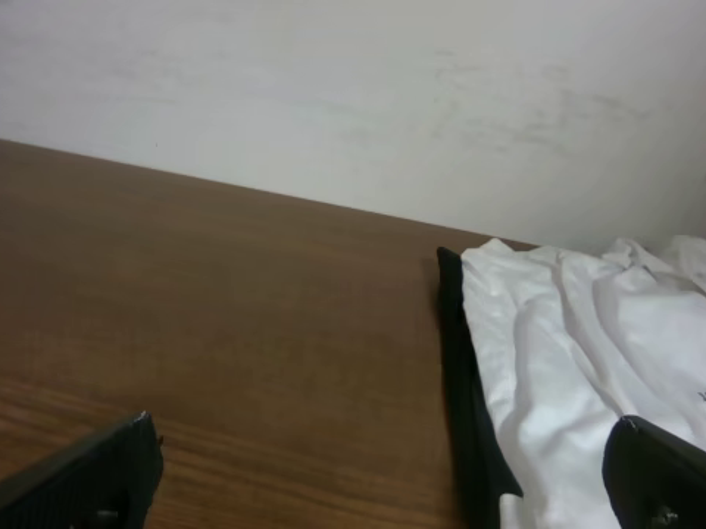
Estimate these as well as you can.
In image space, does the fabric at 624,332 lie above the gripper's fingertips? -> Yes.
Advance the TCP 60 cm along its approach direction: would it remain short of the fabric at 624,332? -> No.
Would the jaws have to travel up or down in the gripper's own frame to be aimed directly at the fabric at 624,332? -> down
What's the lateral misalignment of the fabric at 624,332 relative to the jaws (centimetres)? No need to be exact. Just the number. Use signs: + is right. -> 20
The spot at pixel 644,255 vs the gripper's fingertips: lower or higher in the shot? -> Higher.
